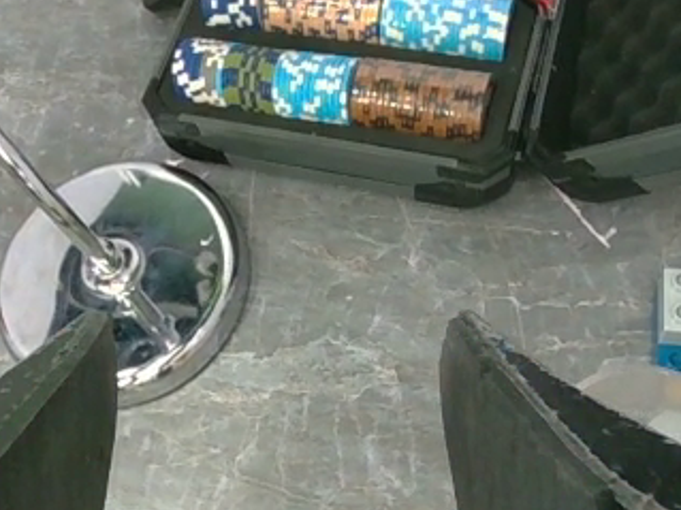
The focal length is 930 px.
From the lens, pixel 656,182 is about 42.9 cm away.
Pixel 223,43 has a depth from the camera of 50.7 cm.
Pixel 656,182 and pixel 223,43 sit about 23.9 cm from each other.
